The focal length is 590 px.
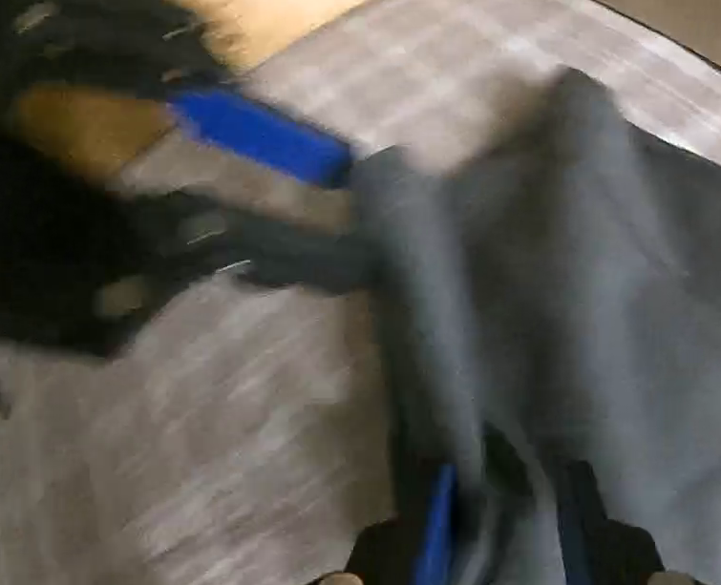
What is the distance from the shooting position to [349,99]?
0.264 metres

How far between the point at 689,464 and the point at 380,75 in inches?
8.52

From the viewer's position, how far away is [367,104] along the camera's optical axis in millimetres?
258

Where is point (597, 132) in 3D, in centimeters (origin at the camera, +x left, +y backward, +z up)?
(-7.8, -18.3, 5.6)

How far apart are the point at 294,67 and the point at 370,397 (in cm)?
20.5

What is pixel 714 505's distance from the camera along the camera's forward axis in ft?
0.389

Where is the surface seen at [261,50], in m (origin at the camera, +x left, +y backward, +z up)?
(0.063, -0.320, 0.139)

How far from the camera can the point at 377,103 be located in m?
0.255

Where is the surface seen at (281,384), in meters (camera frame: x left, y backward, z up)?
(0.027, -0.192, -0.030)

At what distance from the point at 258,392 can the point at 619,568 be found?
0.137m

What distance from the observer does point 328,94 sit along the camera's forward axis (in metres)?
0.274

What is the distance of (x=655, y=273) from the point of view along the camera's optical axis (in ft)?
0.514

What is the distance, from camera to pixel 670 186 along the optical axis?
0.562 feet

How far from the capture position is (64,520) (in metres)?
0.203

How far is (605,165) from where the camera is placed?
0.175 meters
